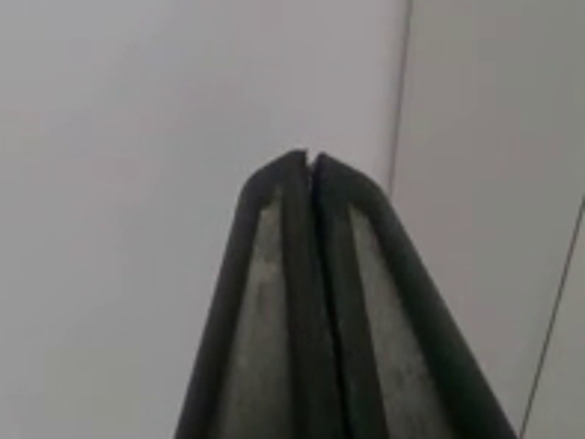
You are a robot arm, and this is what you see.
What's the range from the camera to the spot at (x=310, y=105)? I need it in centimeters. 81.0 cm
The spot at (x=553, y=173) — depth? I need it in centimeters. 51.2 cm
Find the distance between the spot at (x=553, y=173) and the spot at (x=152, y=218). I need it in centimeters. 43.2 cm
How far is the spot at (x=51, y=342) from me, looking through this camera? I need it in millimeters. 929 mm
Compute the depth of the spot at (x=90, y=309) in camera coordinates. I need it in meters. 0.913 m
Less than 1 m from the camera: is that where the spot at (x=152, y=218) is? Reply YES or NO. YES
